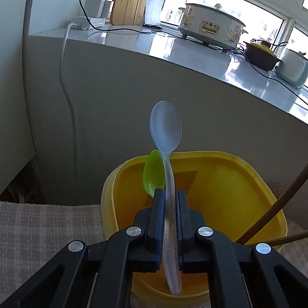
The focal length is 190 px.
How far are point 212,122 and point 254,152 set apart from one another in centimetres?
7.5

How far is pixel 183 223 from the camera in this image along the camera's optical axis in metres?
0.085

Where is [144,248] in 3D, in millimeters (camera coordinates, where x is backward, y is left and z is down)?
(-73, 5, 40)

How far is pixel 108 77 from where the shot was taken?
261mm

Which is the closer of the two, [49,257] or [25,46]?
[49,257]

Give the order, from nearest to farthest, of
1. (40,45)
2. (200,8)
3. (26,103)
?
(40,45) < (26,103) < (200,8)

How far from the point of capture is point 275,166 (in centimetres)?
23.6

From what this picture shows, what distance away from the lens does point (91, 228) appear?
0.735 feet

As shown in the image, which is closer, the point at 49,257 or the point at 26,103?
the point at 49,257

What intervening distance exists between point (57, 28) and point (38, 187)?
471 mm

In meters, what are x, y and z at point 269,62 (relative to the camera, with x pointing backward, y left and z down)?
(-0.569, -0.446, -0.358)

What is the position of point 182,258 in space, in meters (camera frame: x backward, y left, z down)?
(-0.068, -0.011, 0.043)

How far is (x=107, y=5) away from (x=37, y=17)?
0.182 m

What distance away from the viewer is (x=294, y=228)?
261mm

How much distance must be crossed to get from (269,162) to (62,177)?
0.463m

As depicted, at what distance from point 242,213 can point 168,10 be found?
0.981 m

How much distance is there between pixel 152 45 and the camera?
0.296m

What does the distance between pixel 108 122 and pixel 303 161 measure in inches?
12.44

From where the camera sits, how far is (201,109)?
0.778 ft

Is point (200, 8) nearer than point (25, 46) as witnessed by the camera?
No

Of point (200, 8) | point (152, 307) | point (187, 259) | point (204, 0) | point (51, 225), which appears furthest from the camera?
point (204, 0)

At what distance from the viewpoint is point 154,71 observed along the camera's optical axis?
9.22 inches

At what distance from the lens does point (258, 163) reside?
245 millimetres
